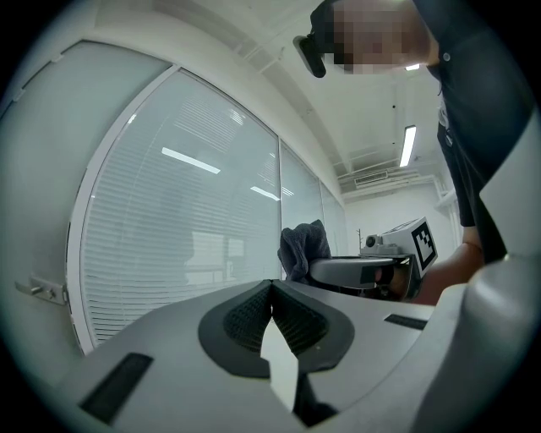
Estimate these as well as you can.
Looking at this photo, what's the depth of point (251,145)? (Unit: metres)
about 0.89 metres

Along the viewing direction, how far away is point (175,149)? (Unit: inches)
about 19 inches

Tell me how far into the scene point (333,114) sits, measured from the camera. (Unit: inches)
about 69 inches

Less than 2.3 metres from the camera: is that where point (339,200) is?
no

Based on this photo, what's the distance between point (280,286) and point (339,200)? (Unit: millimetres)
about 3344 millimetres

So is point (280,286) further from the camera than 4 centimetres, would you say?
yes

